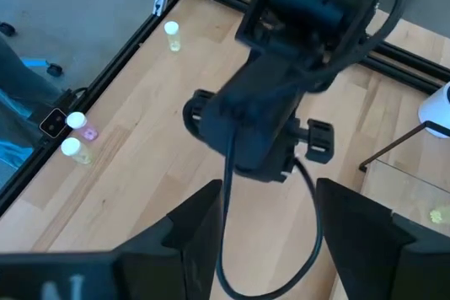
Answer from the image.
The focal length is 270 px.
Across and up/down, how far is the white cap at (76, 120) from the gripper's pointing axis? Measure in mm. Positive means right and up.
-284, -58
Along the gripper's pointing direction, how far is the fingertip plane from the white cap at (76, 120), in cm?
32.1
